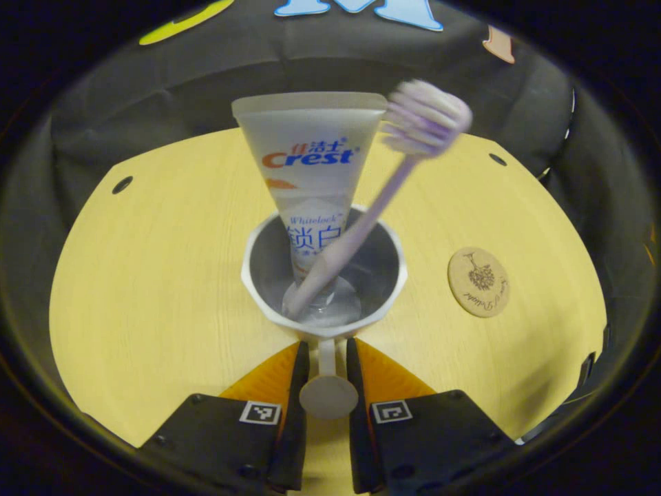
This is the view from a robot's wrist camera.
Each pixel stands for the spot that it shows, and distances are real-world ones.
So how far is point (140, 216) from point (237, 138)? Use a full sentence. The actual distance between point (140, 216) and point (237, 138) is close to 25.7cm.
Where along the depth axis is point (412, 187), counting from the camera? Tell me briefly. By my estimate, point (412, 187) is 30.2cm from the camera.
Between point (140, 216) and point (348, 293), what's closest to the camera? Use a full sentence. In the comparison between point (140, 216) and point (348, 293), the closer to the camera is point (348, 293).
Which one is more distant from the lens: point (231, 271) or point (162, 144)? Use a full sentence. Given point (231, 271) and point (162, 144), the farther one from the lens is point (162, 144).
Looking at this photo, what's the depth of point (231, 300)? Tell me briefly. The distance between the lens and point (231, 300) is 18.6cm.
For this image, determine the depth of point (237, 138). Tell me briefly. Along the camera's viewing axis, point (237, 138) is 37.0cm out.
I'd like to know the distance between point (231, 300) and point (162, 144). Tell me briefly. A string stretched from point (231, 300) to point (162, 144) would measure 55.5cm.
